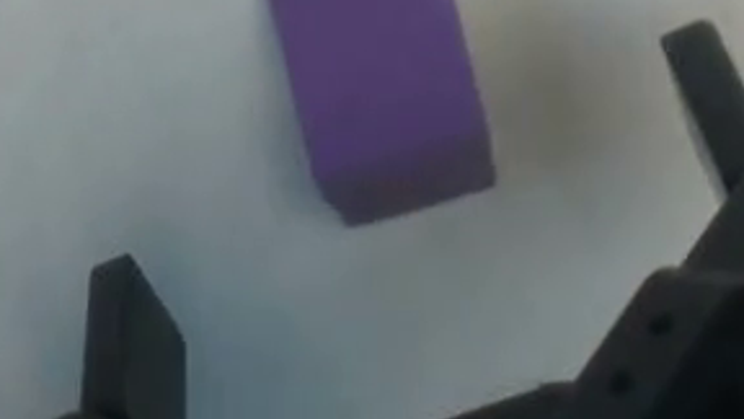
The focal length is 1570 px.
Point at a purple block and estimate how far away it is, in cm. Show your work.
Position in the image: (386, 96)
Edge pixels: (291, 82), (463, 37)
Apparent span = sqrt((463 - 291)^2 + (82 - 37)^2) = 178 px
Real span: about 2.8 cm
Depth = focal length * real span / apparent span = 1570 * 2.8 / 178 = 24.7 cm
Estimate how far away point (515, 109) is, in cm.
28.0
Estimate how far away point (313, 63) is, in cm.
25.7
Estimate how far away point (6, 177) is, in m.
0.288
